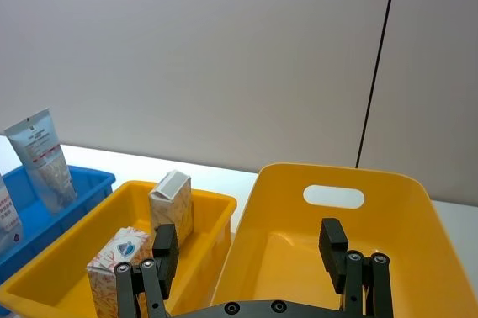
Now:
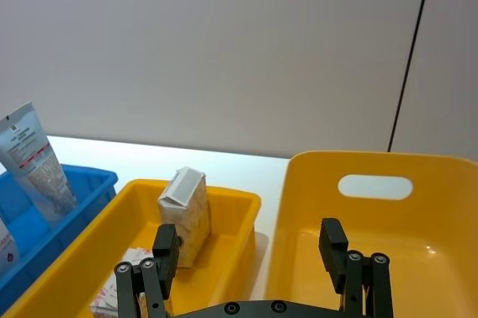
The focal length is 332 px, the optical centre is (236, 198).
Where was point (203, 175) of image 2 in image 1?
[188, 177]
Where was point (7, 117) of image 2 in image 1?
[28, 119]
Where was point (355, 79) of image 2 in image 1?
[327, 108]
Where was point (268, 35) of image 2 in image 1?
[254, 67]
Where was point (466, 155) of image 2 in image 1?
[421, 179]
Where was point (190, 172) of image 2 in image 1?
[178, 174]
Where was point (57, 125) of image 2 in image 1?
[63, 133]
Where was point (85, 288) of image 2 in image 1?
[79, 267]
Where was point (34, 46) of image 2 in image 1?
[51, 63]
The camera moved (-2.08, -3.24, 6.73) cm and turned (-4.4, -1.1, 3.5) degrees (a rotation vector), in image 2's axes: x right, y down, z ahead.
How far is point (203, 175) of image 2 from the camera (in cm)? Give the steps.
Match in image 1: (188, 177)
Lens distortion: small
Corrected for the turn = (188, 177) rotated by (4.4, 1.1, -3.5) degrees = (192, 154)
Shift in y = 154 - 175 = -21 px
Pixels from centre = 154 - 198 = -44 px
Depth = (focal length * move down - pixels from centre * move ahead) / shift = (332 * (-3.24) - (-44) * 6.73) / (-21) = (-1075.68 - (-296.12)) / (-21) = -779.56 / (-21) = 37.1 cm
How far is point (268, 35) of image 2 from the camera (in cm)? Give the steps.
Match in image 1: (254, 67)
Lens distortion: small
Corrected for the turn = (254, 67) rotated by (4.4, 1.1, -3.5) degrees = (252, 35)
Shift in x = 252 - 268 = -16 px
Pixels from centre = 252 - 236 = 16 px
Depth = (focal length * move right - pixels from centre * move ahead) / shift = (332 * (-2.08) - 16 * 6.73) / (-16) = (-690.56 - 107.68) / (-16) = -798.24 / (-16) = 49.9 cm
